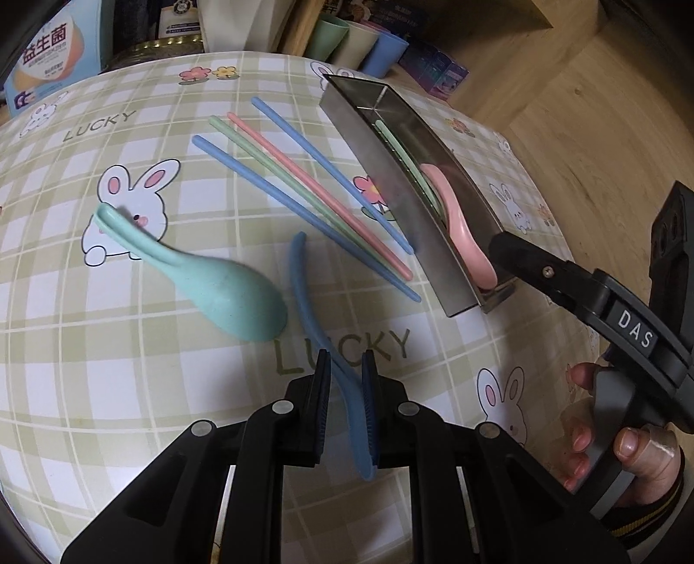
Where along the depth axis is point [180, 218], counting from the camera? ~14.9 centimeters
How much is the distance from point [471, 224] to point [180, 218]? ~25.4 centimeters
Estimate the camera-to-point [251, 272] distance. ~14.2 centimeters
